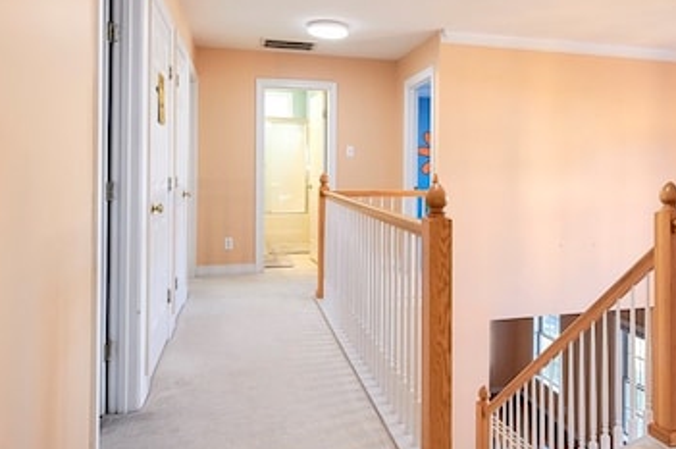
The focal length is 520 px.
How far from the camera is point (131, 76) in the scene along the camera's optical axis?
233 centimetres

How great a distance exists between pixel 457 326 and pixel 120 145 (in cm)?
328

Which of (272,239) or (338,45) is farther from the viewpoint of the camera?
(272,239)

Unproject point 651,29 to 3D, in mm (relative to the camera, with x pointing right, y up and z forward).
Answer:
(2696, 1669, 4017)

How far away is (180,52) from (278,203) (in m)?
4.18

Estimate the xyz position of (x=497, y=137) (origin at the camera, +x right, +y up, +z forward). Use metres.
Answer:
(1.48, 0.81, 4.60)

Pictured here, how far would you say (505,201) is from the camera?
185 inches

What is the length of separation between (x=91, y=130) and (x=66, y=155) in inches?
8.9

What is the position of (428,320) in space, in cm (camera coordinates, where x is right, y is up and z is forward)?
(33, -33, 185)

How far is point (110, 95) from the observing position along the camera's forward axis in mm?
2368

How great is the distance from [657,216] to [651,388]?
75cm

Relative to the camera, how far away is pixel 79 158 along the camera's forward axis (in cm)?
158

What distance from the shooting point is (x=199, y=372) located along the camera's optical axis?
2.96m

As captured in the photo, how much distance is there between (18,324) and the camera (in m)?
1.21

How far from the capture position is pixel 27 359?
4.17 feet

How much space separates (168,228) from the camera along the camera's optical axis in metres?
3.43

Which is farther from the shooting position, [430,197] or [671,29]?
[671,29]

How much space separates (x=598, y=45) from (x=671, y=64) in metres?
0.92

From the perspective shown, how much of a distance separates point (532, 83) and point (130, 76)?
3.60 meters

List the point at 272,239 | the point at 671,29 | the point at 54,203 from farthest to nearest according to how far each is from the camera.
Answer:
the point at 272,239 > the point at 671,29 > the point at 54,203

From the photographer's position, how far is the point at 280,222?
7799mm

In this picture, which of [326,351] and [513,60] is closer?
[326,351]

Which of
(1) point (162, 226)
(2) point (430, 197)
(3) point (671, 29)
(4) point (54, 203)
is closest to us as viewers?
(4) point (54, 203)
